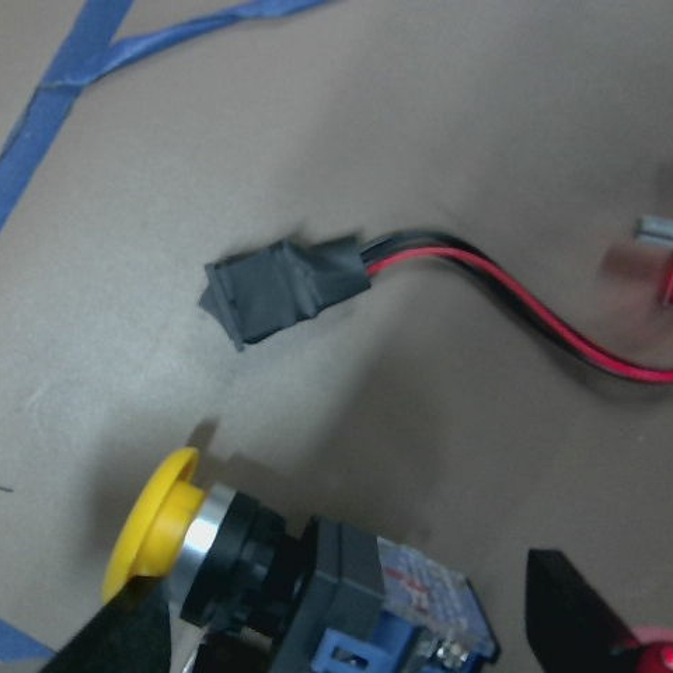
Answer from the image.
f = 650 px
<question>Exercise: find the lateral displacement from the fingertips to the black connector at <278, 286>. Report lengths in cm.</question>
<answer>Left: 1.4 cm.</answer>
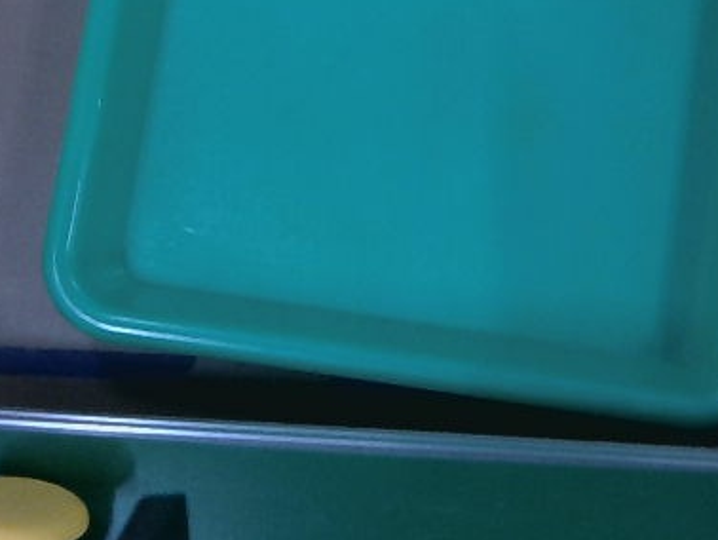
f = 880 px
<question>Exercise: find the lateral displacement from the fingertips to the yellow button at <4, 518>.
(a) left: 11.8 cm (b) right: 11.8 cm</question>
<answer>a</answer>
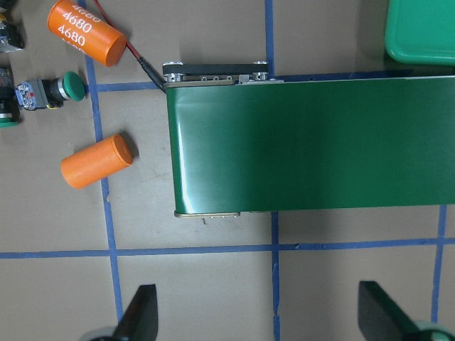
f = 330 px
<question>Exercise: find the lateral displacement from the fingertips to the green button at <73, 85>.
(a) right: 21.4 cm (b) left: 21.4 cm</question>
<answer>b</answer>
